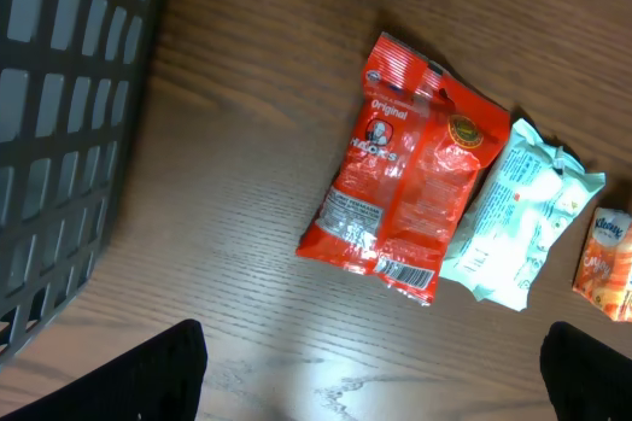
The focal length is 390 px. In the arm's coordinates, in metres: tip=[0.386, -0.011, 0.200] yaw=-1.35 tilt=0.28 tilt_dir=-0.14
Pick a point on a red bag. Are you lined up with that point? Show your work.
Red bag: pixel (403, 185)
Where the gripper would land: (342, 203)
Offset right in the image: about 0.042 m
Offset up in the image: about 0.012 m
Image right, in the arm's axes = (cos(yaw), sin(yaw)) = (cos(-1.35), sin(-1.35)) = (0.219, -0.976)
Image up, in the arm's axes = (-sin(yaw), cos(yaw)) = (0.976, 0.219)
Move = offset right * image right + offset up * image up = 0.042 * (0.219, -0.976) + 0.012 * (0.976, 0.219) = (0.021, -0.038) m
Target = tip + move = (0.386, -0.011) + (0.021, -0.038) = (0.407, -0.049) m
Distance to move = sqrt(0.021^2 + (-0.038)^2) = 0.043 m
Lined up (within 0.02 m)? 0.043 >= 0.02, so no
